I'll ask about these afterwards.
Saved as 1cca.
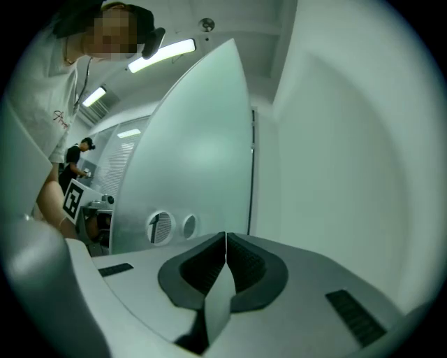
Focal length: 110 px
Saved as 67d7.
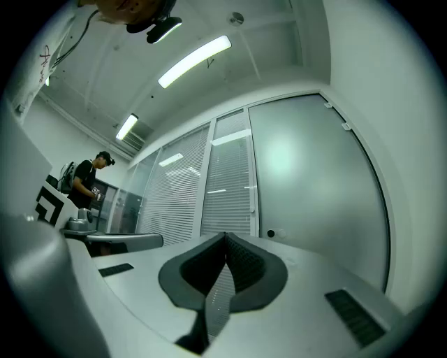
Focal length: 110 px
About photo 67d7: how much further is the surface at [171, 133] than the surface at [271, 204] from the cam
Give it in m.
Approx. 1.248 metres.
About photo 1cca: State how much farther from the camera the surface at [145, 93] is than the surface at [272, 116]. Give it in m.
Approx. 0.672 metres.
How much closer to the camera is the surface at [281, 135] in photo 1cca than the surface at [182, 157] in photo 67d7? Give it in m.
0.321 metres.
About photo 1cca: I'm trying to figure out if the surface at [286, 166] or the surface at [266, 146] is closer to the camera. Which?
The surface at [286, 166].
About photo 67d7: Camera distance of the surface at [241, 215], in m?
Approx. 0.643 metres.
